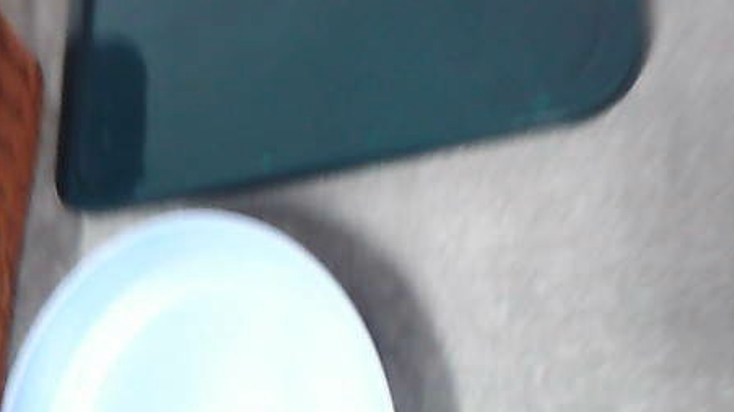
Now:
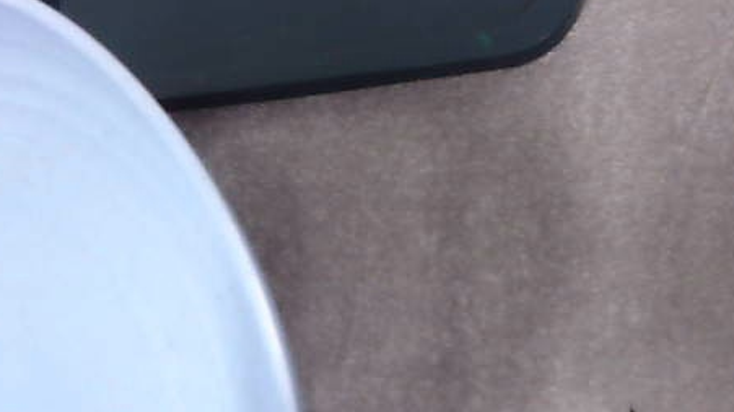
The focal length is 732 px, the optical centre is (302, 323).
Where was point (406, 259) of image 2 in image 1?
[476, 333]
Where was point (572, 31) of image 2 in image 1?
[637, 84]
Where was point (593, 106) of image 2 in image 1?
[667, 161]
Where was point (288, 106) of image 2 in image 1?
[352, 180]
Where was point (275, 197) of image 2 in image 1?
[344, 273]
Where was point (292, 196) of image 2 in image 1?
[359, 271]
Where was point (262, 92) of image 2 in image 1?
[325, 169]
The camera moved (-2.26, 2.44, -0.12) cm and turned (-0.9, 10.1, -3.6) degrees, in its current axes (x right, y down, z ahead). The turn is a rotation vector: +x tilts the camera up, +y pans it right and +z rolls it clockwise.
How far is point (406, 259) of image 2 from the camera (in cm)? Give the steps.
In image 1: (476, 333)
Lens distortion: small
Without the rotation = (476, 333) rotated by (0.9, -10.1, 3.6) degrees = (343, 328)
Disparity in y = 328 - 259 = 69 px
Pixels from centre = 328 - 323 = 5 px
Depth = (focal length * move down - pixels from centre * move ahead) / disparity = (732 * 2.44 - 5 * (-0.12)) / 69 = (1786.08 - (-0.6)) / 69 = 1786.68 / 69 = 25.9 cm
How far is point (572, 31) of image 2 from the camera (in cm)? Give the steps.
In image 1: (637, 84)
Lens distortion: small
Without the rotation = (637, 84) rotated by (0.9, -10.1, 3.6) degrees = (506, 103)
Disparity in y = 103 - 31 = 72 px
Pixels from centre = 103 - 323 = -220 px
Depth = (focal length * move down - pixels from centre * move ahead) / disparity = (732 * 2.44 - (-220) * (-0.12)) / 72 = (1786.08 - 26.4) / 72 = 1759.68 / 72 = 24.4 cm
